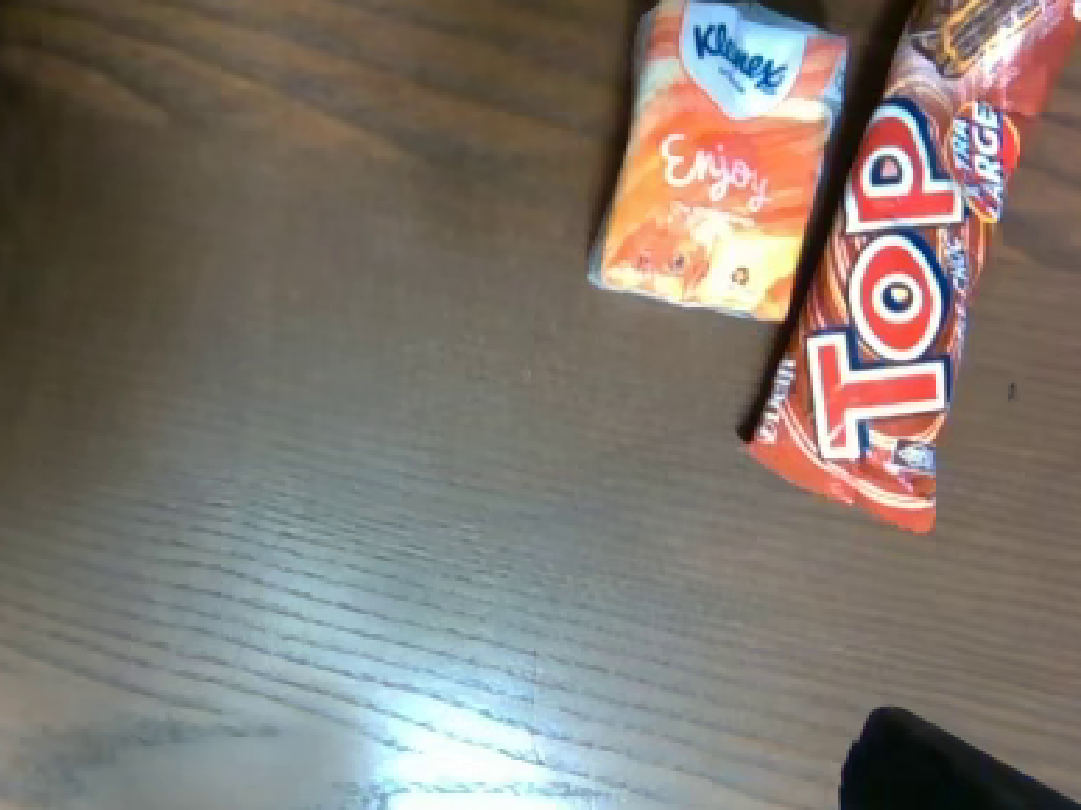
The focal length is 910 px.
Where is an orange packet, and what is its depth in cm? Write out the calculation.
Location: (738, 68)
Edge pixels: (690, 305), (752, 4)
Span in the image = √((752 − 690)² + (305 − 4)²) = 307 px
Actual span ≈ 7.6 cm
Depth = focal length × actual span ÷ span in the image = 910 × 7.6 ÷ 307 = 22.5 cm
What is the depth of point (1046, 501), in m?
0.26
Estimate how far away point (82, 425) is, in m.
0.28
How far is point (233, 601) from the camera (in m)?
0.29
